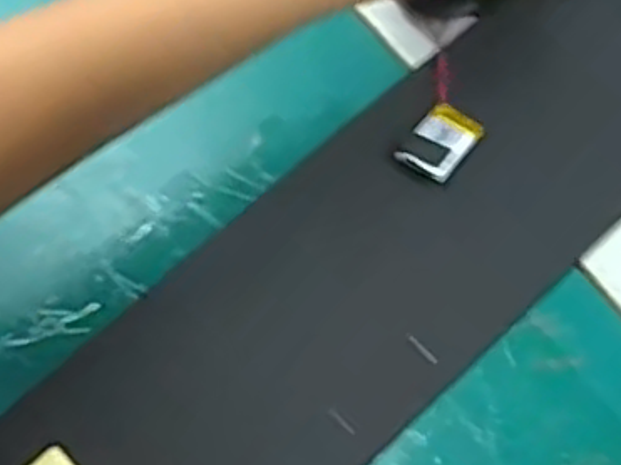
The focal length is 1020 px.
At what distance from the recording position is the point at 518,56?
0.417 meters

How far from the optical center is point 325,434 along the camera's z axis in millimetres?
389

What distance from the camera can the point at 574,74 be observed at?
411 mm

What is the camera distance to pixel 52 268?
431 mm

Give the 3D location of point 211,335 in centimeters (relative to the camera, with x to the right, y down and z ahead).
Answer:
(-3.6, 4.0, 40.9)

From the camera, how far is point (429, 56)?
43.9 cm

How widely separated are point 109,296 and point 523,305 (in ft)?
0.532

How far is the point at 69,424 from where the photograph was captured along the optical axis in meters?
0.404

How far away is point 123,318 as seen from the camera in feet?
1.364

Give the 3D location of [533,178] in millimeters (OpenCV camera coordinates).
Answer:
(90, -22, 403)

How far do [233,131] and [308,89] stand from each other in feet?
0.116

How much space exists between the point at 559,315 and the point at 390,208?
80 mm

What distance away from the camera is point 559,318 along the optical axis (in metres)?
0.387

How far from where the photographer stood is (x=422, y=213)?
40.6 cm

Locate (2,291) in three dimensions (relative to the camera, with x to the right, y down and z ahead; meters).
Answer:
(-0.116, 0.023, 0.431)
